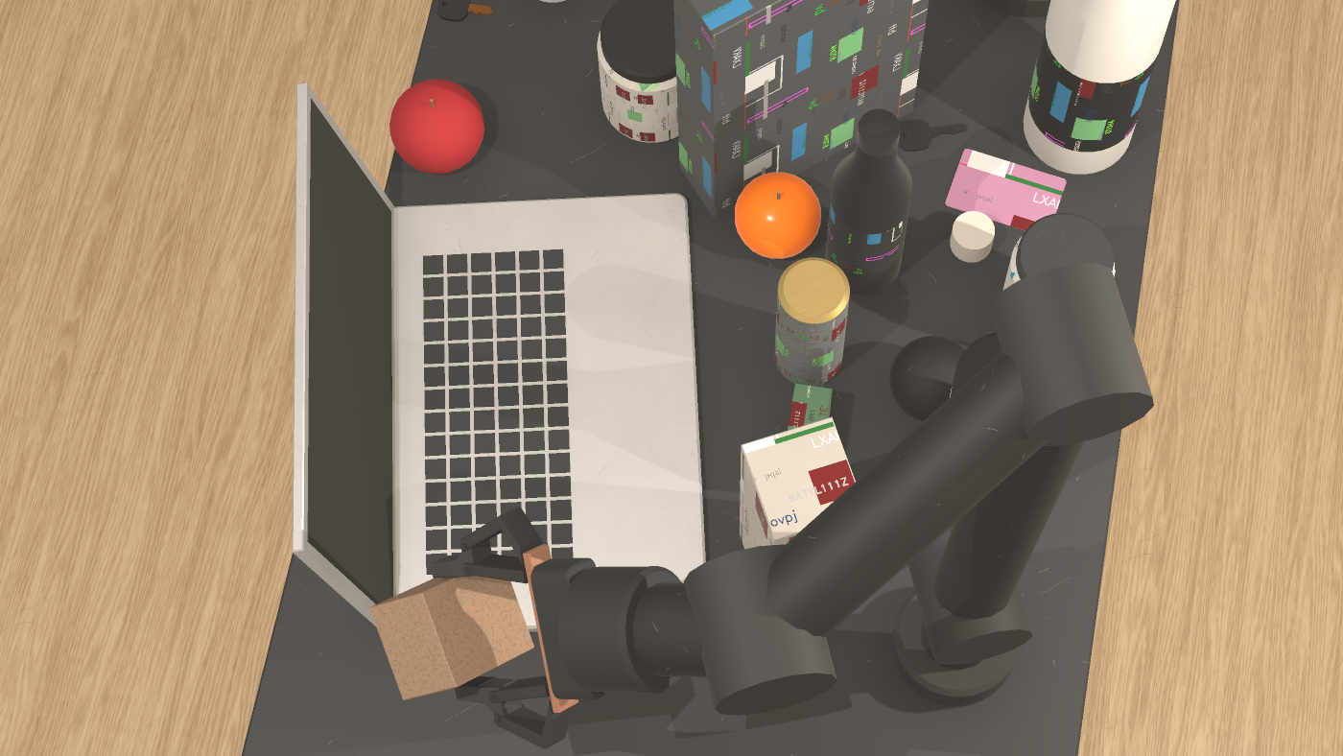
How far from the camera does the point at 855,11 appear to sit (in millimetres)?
1885

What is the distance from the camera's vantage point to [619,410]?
200.3 centimetres

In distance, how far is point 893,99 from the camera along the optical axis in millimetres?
2062

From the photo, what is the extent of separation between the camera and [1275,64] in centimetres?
299.1

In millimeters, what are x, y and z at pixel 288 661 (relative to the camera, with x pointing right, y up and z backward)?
(-287, -213, -1947)

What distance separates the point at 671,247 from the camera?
205.2cm

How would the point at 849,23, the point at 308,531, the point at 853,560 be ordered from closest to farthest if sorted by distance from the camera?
the point at 853,560, the point at 308,531, the point at 849,23

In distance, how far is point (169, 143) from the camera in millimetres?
2981

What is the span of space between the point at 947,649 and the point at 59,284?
57.51 inches

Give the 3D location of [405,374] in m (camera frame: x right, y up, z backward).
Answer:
(-0.207, 0.003, -2.017)

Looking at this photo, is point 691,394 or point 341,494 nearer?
point 341,494

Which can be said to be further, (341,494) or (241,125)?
(241,125)

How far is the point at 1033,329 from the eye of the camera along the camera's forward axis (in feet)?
4.54

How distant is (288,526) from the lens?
110.57 inches

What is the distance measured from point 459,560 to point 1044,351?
1.322 ft

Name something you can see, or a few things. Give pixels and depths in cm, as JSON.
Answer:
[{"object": "jar", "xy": [640, 69], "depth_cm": 199.6}, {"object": "box", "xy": [450, 632], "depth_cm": 157.2}]

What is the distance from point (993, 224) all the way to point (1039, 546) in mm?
259

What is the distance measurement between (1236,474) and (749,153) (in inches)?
40.15
